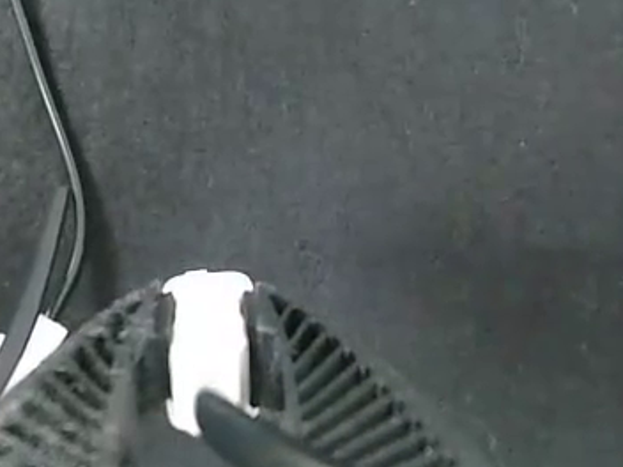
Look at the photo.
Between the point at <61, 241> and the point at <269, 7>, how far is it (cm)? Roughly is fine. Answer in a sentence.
A straight line from the point at <269, 7> to the point at <61, 241> would be 8 centimeters long.
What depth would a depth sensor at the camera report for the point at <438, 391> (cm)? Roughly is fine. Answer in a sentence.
As far as I can tell, the point at <438, 391> is 20 centimeters from the camera.
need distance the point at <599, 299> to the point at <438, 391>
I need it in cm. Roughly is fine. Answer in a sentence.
The point at <599, 299> and the point at <438, 391> sit about 5 centimeters from each other.
